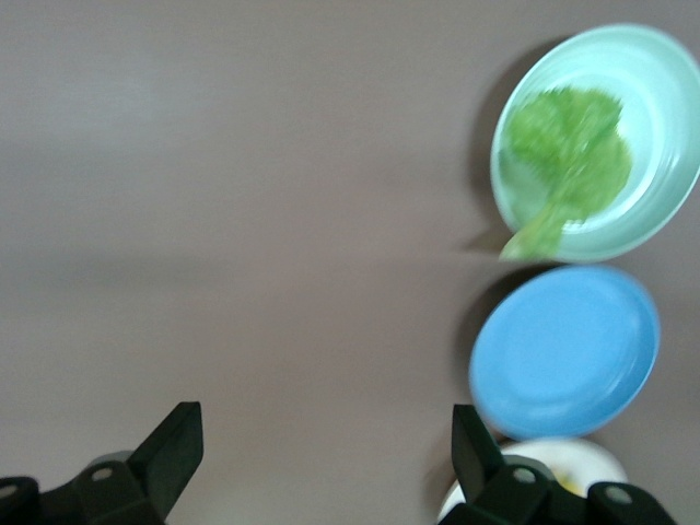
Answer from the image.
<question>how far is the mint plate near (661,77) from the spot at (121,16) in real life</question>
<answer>45.5 centimeters</answer>
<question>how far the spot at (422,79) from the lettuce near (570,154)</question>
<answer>14.9 centimeters</answer>
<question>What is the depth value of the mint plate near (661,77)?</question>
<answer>36.7 centimeters</answer>
